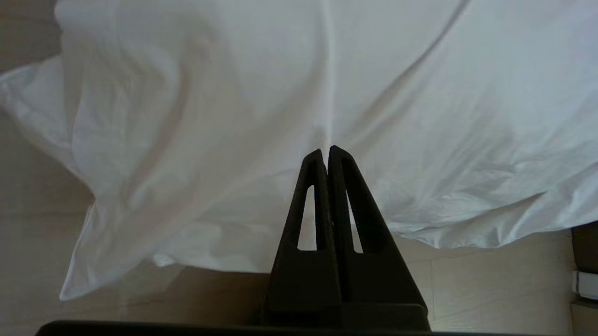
> The point at (151, 140) is how far from the camera, in centimeters? Return JSON.
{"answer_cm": 26.1}
> Tell me the distance between the camera and the point at (7, 222). Report lengths in centimeters. Return JSON.
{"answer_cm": 57.8}
> How much more distant from the viewpoint is the point at (522, 229) than the point at (182, 54), in centimeters? Return JSON.
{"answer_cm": 33.5}
> Which is the more distant of the point at (469, 305) and the point at (161, 71)? Return JSON.
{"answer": "point at (469, 305)"}
> Any idea how far the point at (182, 54) is from the point at (469, 305), in centimeters? Return JSON.
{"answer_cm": 123.6}
> I need the actual distance from the point at (109, 264) to the point at (7, 222), not the on-screen one. Report lengths in centimeters. Return JSON.
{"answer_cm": 38.0}
